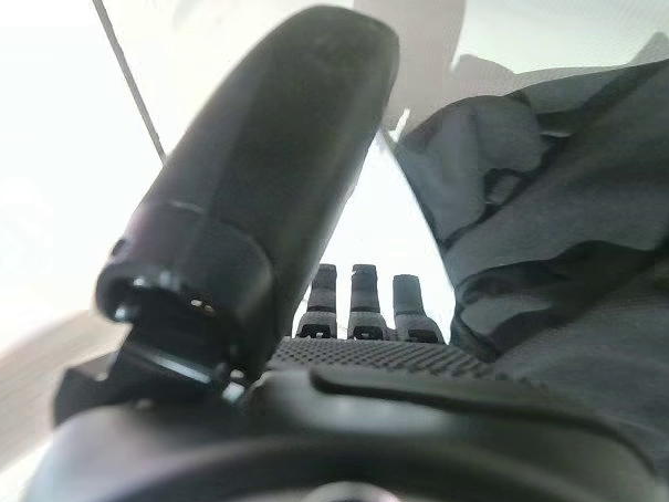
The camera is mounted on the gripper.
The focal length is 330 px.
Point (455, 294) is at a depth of 31.7cm.
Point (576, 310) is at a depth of 21.3cm.
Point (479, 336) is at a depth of 28.6cm.
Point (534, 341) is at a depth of 23.1cm.
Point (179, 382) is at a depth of 4.8cm.
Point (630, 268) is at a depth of 19.9cm.
